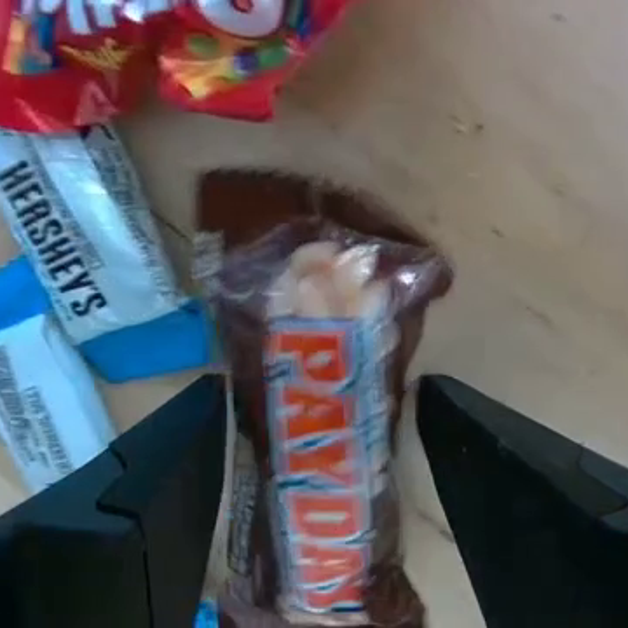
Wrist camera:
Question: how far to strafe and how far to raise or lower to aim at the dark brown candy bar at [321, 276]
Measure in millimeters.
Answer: 5 left; 31 up

